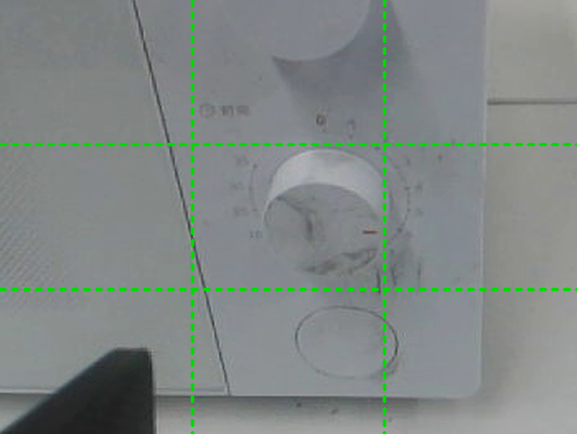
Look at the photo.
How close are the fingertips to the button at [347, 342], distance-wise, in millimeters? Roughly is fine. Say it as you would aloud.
one hundred sixty-nine millimetres

